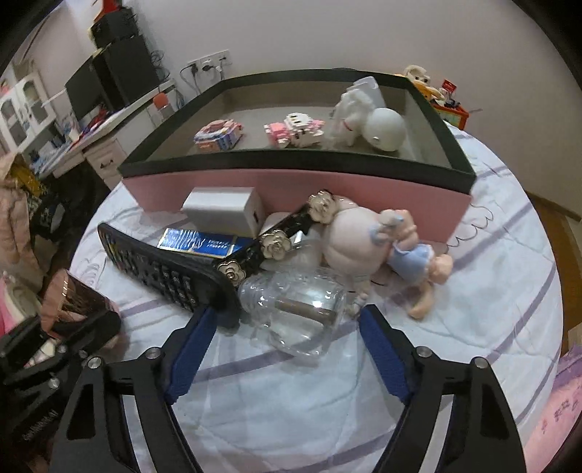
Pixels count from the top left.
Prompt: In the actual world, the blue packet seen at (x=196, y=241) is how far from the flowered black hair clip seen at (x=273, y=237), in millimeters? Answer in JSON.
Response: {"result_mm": 71}

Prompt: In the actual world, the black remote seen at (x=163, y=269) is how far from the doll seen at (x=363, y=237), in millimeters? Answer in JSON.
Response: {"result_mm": 110}

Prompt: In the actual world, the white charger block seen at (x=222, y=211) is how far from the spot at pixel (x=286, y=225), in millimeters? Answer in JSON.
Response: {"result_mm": 47}

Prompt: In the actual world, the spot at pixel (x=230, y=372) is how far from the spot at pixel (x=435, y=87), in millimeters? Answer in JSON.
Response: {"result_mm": 1285}

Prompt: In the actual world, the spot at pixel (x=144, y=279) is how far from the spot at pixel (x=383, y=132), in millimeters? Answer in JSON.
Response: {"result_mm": 227}

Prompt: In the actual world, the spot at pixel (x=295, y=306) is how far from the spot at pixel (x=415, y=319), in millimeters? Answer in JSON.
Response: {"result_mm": 72}

